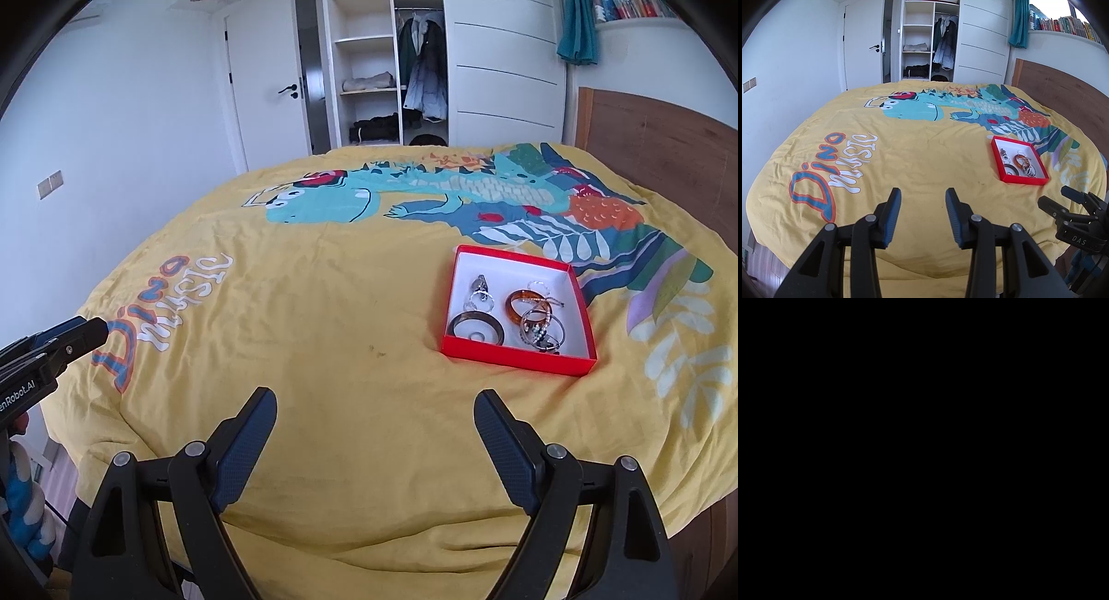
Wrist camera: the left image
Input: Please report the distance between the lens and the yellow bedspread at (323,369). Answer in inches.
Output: 13.1 inches
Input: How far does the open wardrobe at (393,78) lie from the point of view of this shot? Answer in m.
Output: 1.319 meters
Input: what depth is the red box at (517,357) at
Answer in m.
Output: 0.300 meters
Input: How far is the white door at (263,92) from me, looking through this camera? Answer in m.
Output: 1.547 meters
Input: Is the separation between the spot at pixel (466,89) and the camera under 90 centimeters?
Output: no
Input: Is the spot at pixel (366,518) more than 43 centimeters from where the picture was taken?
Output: no
